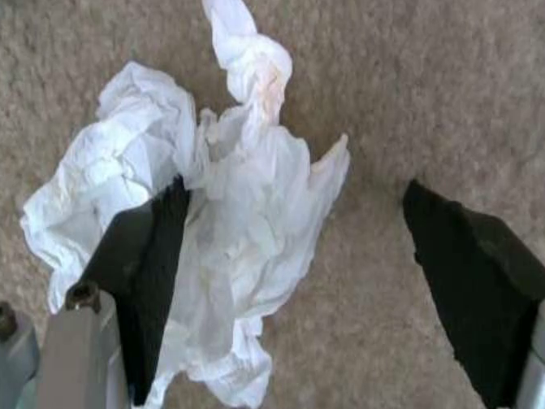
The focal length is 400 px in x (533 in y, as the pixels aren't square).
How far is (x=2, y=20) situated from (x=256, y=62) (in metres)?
0.080

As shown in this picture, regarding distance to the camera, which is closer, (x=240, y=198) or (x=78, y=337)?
(x=78, y=337)

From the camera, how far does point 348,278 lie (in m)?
0.139

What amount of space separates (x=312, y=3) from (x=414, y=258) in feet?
0.228

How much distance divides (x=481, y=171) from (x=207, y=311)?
87mm

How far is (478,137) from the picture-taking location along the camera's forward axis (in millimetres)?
114

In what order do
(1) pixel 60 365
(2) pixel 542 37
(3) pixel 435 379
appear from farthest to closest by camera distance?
(3) pixel 435 379, (2) pixel 542 37, (1) pixel 60 365

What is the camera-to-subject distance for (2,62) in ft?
0.406

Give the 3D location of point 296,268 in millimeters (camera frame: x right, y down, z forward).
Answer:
(7, 15, 121)

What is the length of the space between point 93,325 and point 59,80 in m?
0.082

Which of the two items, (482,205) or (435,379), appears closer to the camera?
(482,205)

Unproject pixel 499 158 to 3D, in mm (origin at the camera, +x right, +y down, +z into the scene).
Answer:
(65, -10, 116)

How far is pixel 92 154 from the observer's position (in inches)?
4.43

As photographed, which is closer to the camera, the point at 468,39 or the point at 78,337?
the point at 78,337

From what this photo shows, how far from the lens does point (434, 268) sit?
0.105 m

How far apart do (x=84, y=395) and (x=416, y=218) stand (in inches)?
3.71

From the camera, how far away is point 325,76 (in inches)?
4.45

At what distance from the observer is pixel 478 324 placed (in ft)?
0.292

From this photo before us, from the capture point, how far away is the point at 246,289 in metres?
0.118

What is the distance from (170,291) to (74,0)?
0.231 ft

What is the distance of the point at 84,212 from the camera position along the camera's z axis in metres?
0.116

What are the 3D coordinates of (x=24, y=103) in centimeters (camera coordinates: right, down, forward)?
(-8.3, -2.5, 12.9)

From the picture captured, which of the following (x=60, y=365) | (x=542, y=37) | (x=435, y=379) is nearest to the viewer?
(x=60, y=365)
